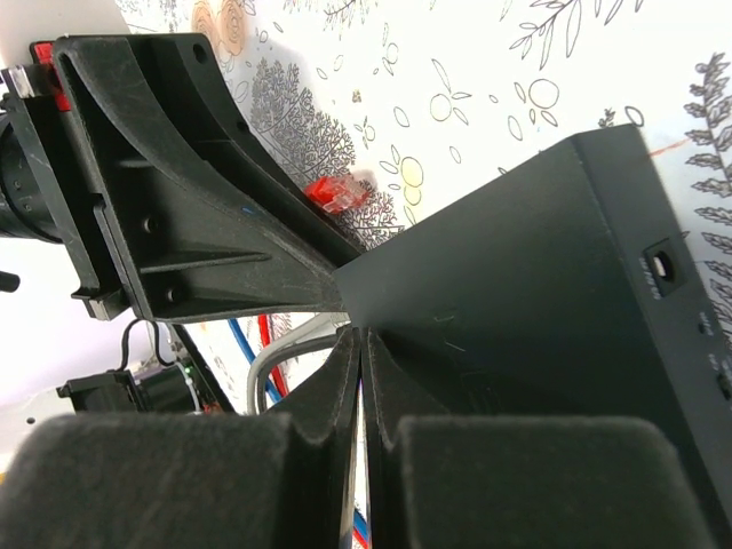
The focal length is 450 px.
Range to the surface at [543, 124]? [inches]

Roughly 4 in from the viewpoint.

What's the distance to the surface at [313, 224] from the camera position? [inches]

I'd estimate 7 in.

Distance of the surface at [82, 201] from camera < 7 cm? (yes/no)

no

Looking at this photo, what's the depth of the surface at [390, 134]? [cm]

Its depth is about 15 cm.

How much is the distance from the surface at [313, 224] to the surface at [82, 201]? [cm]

They're about 8 cm apart.

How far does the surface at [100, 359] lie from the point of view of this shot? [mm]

Close to 795 mm.

